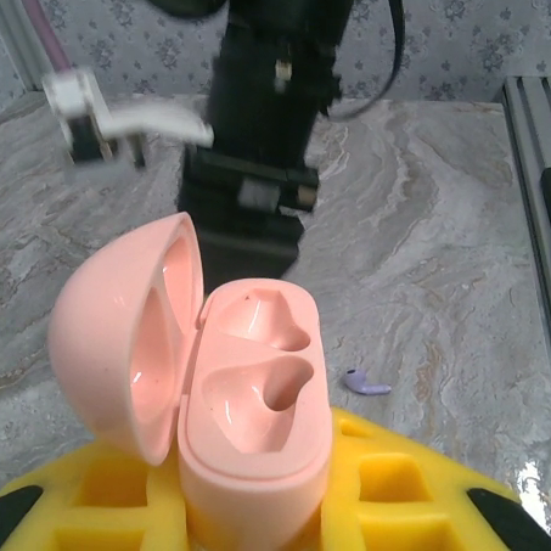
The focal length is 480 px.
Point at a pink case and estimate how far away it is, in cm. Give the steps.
Position in the image: (230, 371)
Endpoints: (93, 255), (325, 490)
Size in the image = sqrt((325 - 93)^2 + (490 - 255)^2) = 330 px
Actual size: about 4.4 cm
Distance = focal length * actual size / size in the image = 480 * 4.4 / 330 = 6.4 cm
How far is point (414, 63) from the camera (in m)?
0.65
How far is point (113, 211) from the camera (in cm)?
52.3
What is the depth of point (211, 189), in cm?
22.2
